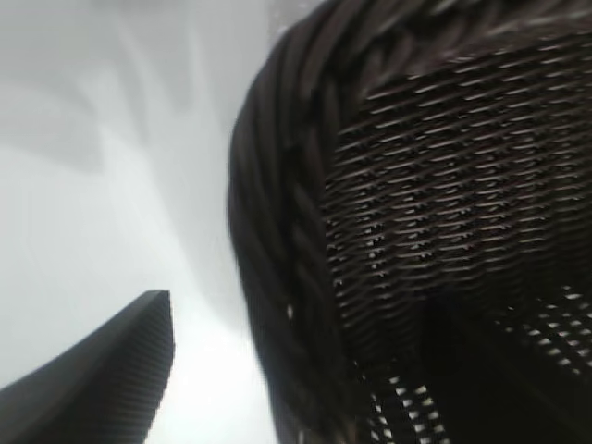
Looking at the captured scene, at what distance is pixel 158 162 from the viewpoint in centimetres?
18.5

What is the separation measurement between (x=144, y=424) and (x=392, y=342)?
0.163 metres

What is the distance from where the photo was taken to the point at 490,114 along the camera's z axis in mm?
226

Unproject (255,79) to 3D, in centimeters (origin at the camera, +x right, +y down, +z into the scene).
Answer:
(-1.8, -5.2, 18.8)

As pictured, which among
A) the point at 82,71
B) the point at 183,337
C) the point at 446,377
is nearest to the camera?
the point at 446,377

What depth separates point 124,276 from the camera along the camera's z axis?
191 mm

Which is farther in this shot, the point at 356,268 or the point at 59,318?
the point at 356,268

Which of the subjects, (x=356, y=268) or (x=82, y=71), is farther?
(x=356, y=268)

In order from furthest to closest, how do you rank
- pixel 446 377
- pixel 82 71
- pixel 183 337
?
pixel 183 337, pixel 82 71, pixel 446 377

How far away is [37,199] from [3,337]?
5.5 centimetres

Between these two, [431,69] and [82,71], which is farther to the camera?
[431,69]

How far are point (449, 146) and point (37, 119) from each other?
6.74 inches

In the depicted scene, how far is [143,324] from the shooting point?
0.331ft

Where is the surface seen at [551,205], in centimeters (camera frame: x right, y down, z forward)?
(12.9, -0.2, 24.8)

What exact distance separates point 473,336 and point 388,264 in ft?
0.447

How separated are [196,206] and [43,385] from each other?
0.121 m

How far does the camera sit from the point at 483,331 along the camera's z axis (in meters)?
0.096

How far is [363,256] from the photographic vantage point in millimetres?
225

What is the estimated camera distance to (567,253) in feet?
0.839

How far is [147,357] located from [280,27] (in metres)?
0.137

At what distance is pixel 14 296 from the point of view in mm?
180

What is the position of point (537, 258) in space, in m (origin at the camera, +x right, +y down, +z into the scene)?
(0.124, 0.025, 0.252)

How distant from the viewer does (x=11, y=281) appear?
0.584ft
